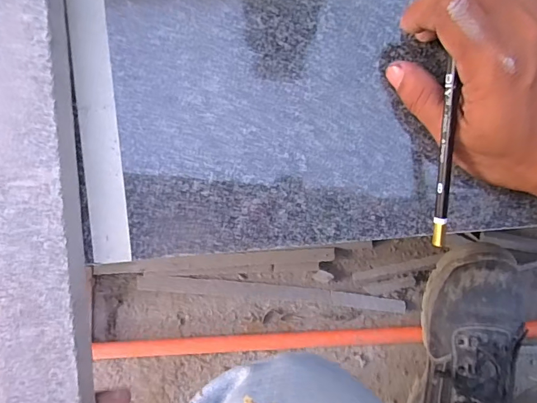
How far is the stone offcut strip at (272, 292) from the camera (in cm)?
54.5
